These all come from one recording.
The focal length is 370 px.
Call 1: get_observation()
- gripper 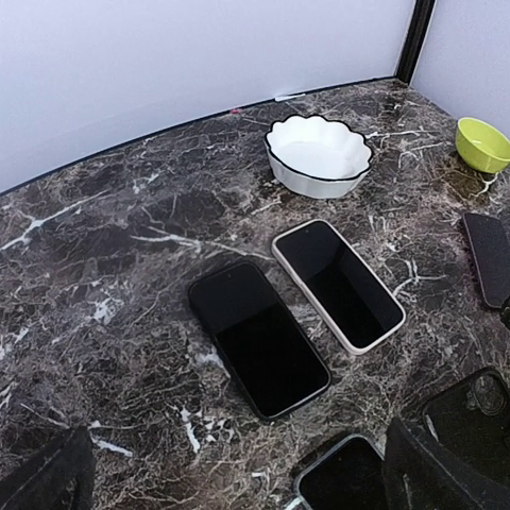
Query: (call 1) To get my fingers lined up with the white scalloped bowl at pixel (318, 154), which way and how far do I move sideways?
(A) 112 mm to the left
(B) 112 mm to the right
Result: (B)
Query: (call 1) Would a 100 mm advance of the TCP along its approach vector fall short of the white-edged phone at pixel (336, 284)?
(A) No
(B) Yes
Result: (B)
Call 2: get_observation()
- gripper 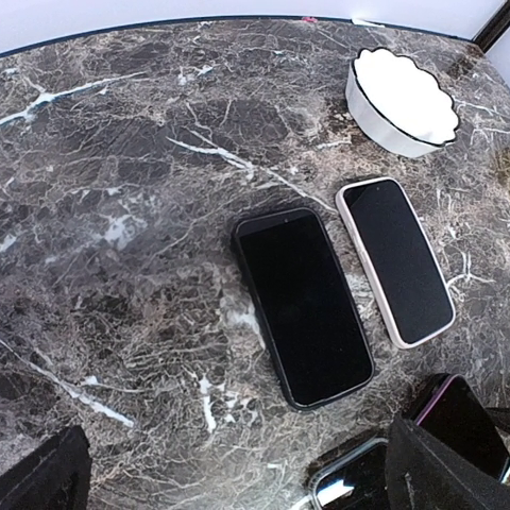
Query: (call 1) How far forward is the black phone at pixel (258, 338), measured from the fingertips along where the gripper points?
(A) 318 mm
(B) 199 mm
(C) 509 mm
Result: (B)
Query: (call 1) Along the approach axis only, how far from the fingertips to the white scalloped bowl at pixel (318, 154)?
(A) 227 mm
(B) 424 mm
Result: (B)
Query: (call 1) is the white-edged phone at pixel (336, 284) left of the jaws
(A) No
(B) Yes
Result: (A)
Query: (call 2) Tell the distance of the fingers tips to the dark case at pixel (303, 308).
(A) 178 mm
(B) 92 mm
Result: (A)
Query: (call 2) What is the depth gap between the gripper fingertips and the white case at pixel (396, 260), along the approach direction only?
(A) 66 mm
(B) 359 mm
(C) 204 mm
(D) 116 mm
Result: (C)
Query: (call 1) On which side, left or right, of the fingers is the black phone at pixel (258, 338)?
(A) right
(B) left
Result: (A)
